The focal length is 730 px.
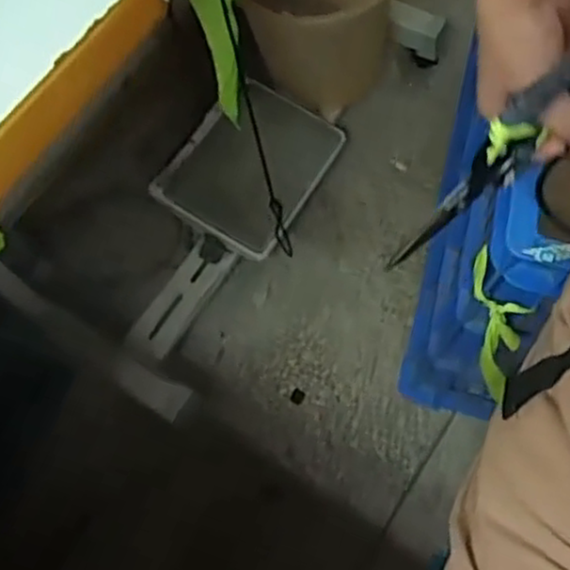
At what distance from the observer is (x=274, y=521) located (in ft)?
3.531

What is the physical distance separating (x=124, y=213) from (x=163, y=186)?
18.7 centimetres

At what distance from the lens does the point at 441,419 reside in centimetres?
107.5

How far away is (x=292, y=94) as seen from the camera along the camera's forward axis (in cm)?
123.5

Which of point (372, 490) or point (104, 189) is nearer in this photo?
point (372, 490)

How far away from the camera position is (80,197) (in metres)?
1.250

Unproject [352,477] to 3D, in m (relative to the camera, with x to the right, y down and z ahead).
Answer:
(0.100, 0.281, 1.095)

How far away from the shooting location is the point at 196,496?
3.483 feet

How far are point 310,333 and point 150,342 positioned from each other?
0.244 metres

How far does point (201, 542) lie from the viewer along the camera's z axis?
1053mm

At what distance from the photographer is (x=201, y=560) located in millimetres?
1048

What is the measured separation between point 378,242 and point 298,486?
1.392 ft

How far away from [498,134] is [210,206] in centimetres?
75.7

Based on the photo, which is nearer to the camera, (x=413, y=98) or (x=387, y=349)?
(x=387, y=349)

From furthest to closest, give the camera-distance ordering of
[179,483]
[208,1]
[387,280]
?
[387,280] > [179,483] > [208,1]

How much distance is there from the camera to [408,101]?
126.5 cm

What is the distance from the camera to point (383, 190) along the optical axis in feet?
4.166

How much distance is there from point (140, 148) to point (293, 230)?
0.303 metres

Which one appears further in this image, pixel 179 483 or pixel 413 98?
pixel 413 98

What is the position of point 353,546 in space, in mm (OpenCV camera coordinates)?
(100, 374, 1081)

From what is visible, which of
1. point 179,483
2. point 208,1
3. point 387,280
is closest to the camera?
point 208,1

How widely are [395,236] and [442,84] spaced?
30.8cm

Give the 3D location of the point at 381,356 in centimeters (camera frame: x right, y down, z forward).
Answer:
(14.7, 10.9, 111.5)
